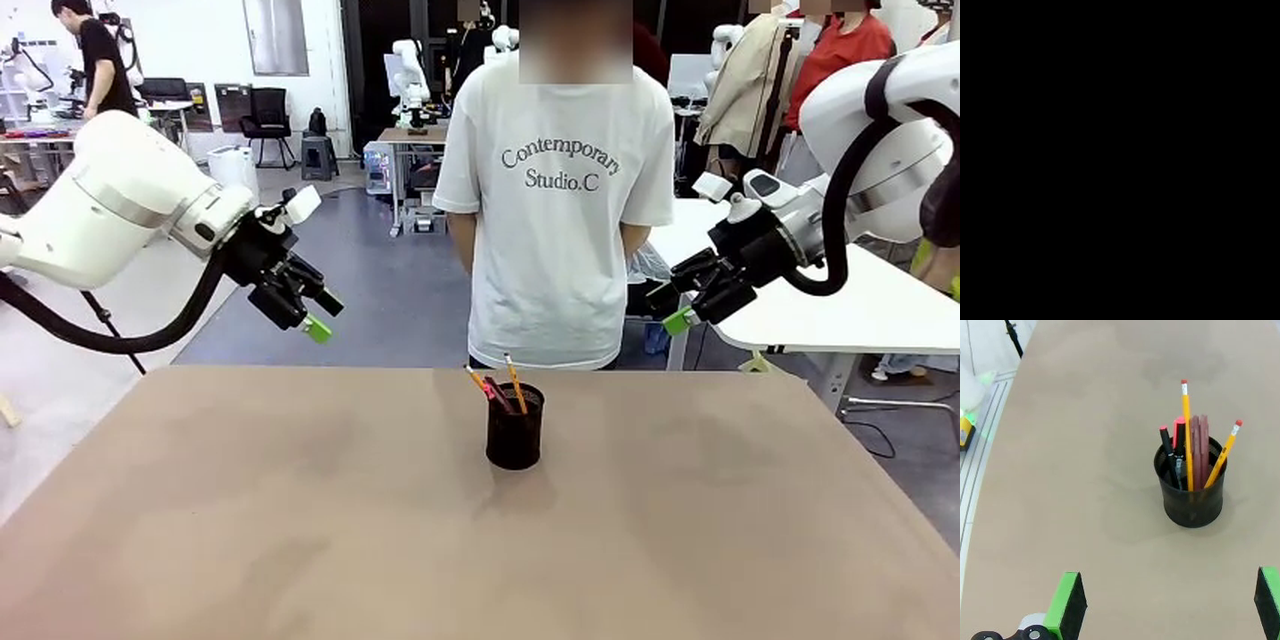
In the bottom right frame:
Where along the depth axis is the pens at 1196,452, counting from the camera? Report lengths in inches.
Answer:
about 14.6 in
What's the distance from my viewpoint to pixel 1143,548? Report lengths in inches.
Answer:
about 16.6 in
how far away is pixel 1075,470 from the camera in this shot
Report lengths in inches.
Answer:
about 20.2 in
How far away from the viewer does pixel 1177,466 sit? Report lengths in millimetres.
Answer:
about 392 mm
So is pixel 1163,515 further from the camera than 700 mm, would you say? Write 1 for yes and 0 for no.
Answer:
0
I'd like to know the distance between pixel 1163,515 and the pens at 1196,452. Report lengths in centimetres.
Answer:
about 11.0 cm
